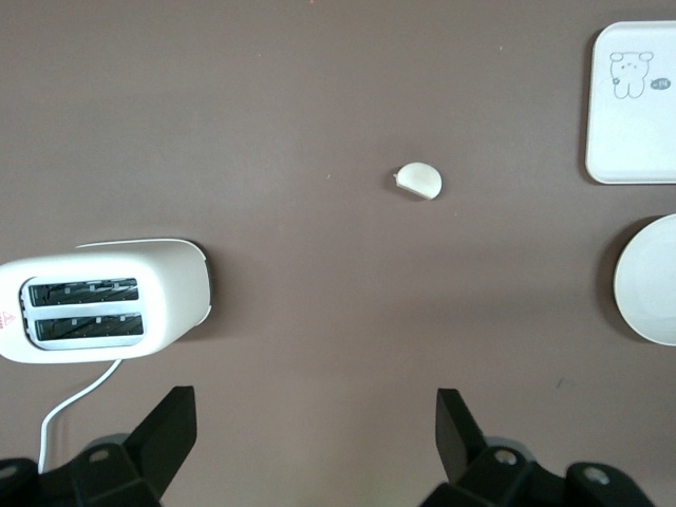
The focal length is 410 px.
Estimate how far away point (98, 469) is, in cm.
9.9
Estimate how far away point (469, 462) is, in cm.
11.4
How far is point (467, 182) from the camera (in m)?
0.61
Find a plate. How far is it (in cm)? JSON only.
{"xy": [646, 264], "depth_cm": 61.0}
